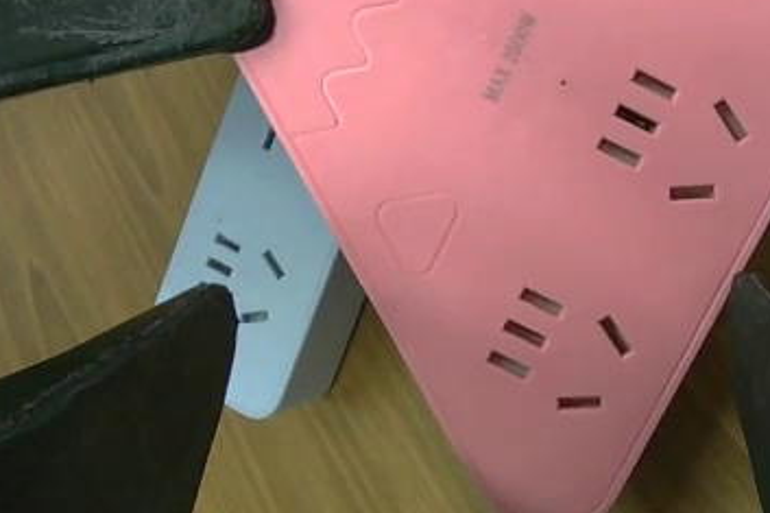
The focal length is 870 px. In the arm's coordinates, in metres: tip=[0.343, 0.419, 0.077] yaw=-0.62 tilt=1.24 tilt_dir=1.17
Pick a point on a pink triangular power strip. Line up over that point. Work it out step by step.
Pink triangular power strip: at (544, 97)
Spot straight below the gripper: (478, 301)
Offset right in the image ≈ 0.017 m
Offset up in the image ≈ 0.032 m
Image right, in the arm's axes = (cos(yaw), sin(yaw)) = (cos(-0.62), sin(-0.62)) = (0.814, -0.581)
Image up, in the arm's axes = (-sin(yaw), cos(yaw)) = (0.581, 0.814)
Move = offset right × image right + offset up × image up = 0.017 × (0.814, -0.581) + 0.032 × (0.581, 0.814) = (0.032, 0.016) m
Goal = tip + move = (0.343, 0.419) + (0.032, 0.016) = (0.375, 0.435) m
Length of the move = √(0.032² + 0.016²) = 0.036 m
Lined up already (within 0.02 m)? 0.036 ≥ 0.02, so no
